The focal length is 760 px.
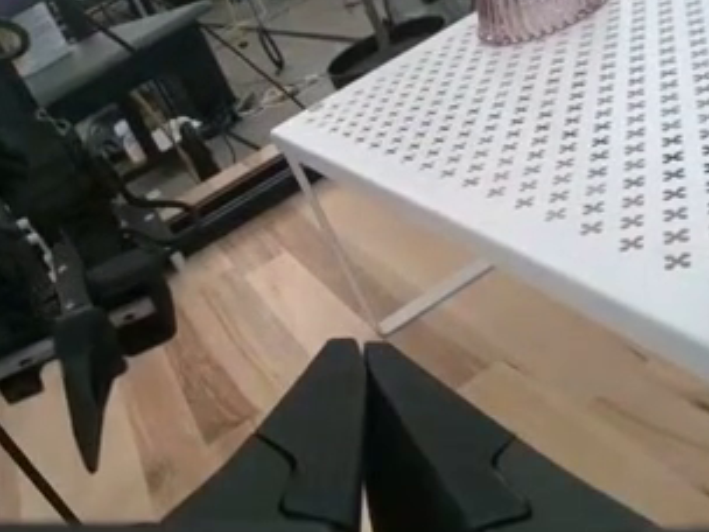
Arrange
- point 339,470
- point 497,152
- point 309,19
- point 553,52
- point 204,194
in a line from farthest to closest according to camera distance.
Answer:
point 309,19 > point 204,194 > point 553,52 > point 497,152 > point 339,470

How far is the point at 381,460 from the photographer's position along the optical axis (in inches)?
3.39

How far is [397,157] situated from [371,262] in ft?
0.884

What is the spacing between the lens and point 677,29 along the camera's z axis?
1.076 feet

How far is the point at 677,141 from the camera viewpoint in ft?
0.833

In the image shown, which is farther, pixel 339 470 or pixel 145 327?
pixel 145 327

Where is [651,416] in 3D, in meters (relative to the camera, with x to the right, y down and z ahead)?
(0.138, 0.070, 0.369)

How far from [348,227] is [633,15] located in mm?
341

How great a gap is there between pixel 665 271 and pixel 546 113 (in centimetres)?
12.7

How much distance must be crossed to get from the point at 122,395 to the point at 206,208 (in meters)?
0.269

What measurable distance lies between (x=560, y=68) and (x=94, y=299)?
0.257 metres

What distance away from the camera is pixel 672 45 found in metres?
0.317

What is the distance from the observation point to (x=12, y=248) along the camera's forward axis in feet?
1.190

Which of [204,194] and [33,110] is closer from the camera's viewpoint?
[33,110]

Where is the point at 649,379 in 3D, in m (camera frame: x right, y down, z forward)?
(0.144, 0.056, 0.388)

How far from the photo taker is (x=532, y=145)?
0.957 ft

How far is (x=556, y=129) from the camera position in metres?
0.295

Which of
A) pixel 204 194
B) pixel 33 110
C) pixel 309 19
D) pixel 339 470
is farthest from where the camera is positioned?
pixel 309 19

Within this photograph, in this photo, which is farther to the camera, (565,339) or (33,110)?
(33,110)

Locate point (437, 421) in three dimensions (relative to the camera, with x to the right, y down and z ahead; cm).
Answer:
(0.8, 1.6, 7.9)

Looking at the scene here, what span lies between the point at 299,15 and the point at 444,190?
4.417 m

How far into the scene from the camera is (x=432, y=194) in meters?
0.290

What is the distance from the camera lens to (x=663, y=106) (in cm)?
27.8
